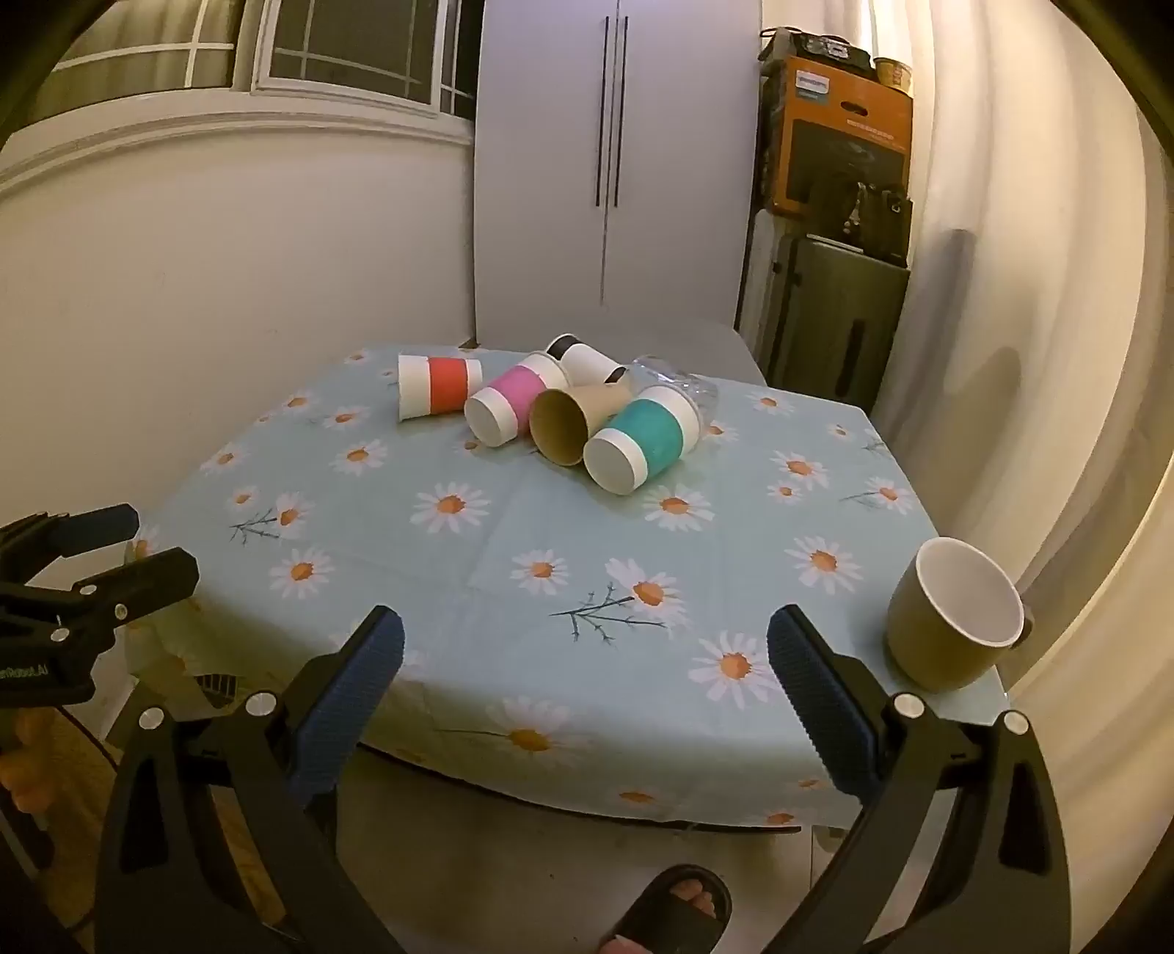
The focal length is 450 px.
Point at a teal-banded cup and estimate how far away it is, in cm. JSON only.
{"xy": [654, 432], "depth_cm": 35.9}
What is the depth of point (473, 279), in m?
1.636
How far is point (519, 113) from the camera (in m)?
1.180
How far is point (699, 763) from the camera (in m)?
0.208
